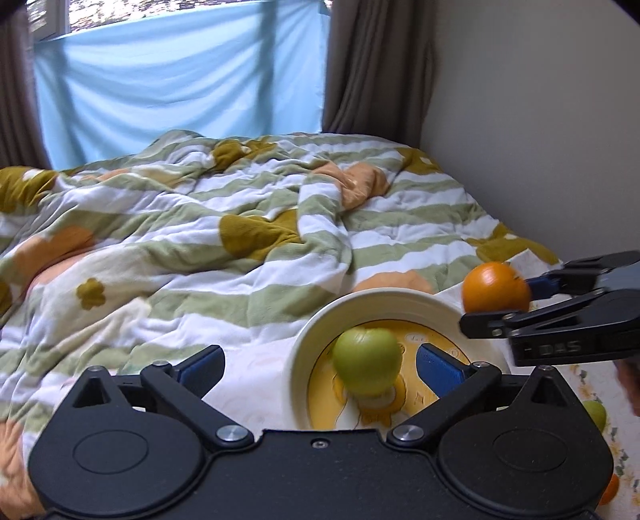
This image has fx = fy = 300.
1. would the green apple located at (367, 356) be more than 9.3cm across
no
2. If you stretched a string from the orange fruit located at (494, 286) straight to the green apple located at (367, 356), how long would it be in centimetres?
10.3cm
